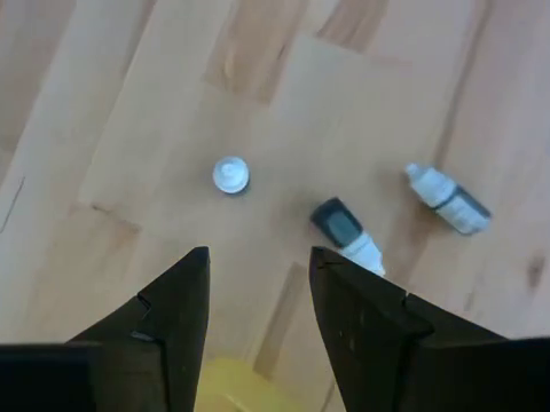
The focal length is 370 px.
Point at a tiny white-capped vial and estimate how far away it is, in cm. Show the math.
Pixel: (441, 192)
Opposite edges: (408, 165), (483, 229)
Size in the image = sqrt((483 - 408)**2 + (229 - 165)**2) = 99 px
True size ~ 4.9 cm
Depth = focal length * true size / size in the image = 370 * 4.9 / 99 = 18.3 cm
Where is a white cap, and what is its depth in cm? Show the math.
Pixel: (229, 169)
Opposite edges: (213, 175), (248, 175)
Size in the image = 248 - 213 = 35 px
True size ~ 1.6 cm
Depth = focal length * true size / size in the image = 370 * 1.6 / 35 = 16.9 cm
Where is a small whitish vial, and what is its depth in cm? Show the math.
Pixel: (334, 219)
Opposite edges: (320, 204), (383, 274)
Size in the image = sqrt((383 - 320)**2 + (274 - 204)**2) = 94 px
True size ~ 5.1 cm
Depth = focal length * true size / size in the image = 370 * 5.1 / 94 = 20.1 cm
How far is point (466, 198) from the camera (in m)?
0.193
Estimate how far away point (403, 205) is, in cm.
21.1
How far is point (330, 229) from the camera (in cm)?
19.6
